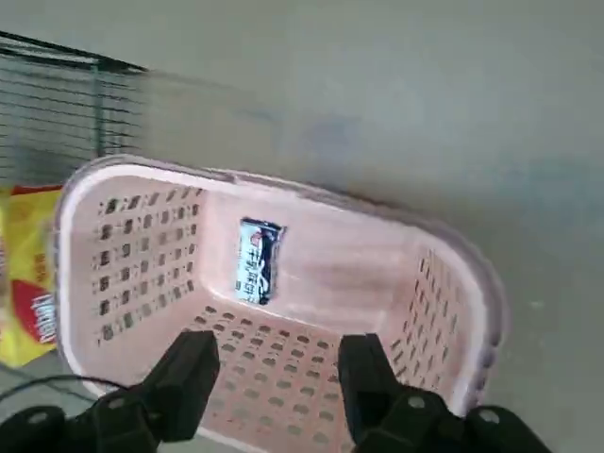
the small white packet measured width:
4cm.
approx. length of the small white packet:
9cm.
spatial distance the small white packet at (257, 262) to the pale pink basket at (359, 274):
11cm.
